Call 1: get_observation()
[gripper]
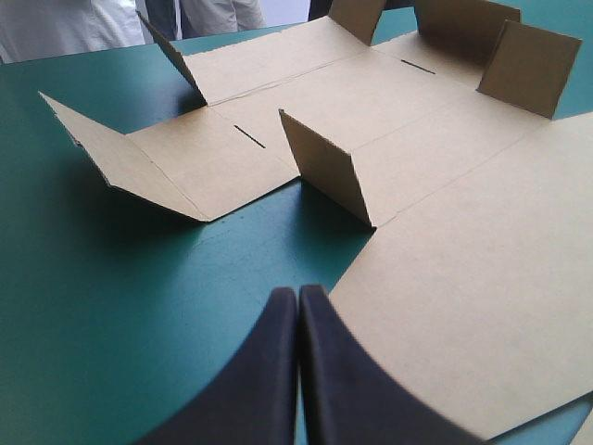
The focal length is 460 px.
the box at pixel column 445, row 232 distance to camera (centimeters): 38.0
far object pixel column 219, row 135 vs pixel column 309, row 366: pixel column 219, row 135
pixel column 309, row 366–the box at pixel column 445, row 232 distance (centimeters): 31.6
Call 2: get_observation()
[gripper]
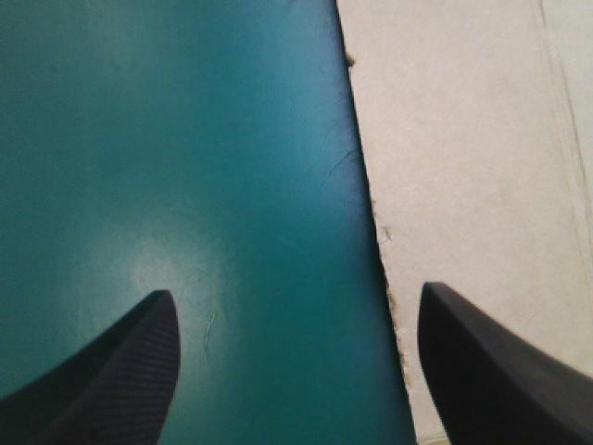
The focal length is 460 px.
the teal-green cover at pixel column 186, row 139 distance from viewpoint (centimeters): 25.0
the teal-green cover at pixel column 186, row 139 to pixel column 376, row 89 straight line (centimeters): 10.5
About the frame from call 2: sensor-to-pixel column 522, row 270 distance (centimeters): 22.7
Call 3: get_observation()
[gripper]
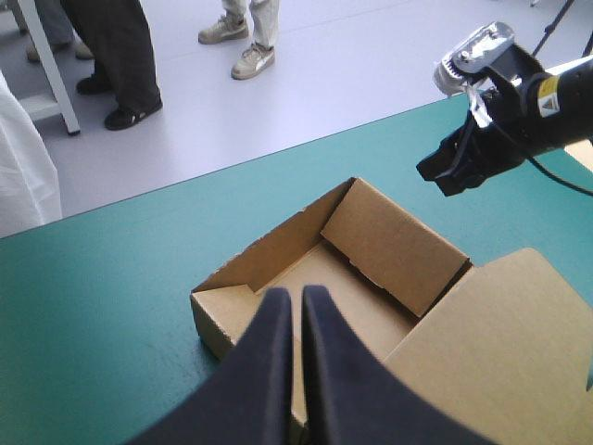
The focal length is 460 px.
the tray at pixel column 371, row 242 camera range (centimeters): 62.5
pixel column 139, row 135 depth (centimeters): 191.6
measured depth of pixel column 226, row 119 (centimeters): 202.2
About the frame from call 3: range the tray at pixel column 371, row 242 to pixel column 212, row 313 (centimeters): 24.5
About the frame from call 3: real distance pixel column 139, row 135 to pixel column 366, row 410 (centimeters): 198.3
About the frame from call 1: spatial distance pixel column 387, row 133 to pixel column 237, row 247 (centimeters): 22.4
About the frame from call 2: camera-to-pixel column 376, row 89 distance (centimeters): 23.9
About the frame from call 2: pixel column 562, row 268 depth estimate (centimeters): 22.5
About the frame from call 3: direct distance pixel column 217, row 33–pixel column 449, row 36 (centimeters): 131.0
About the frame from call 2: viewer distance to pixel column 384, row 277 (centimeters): 23.4
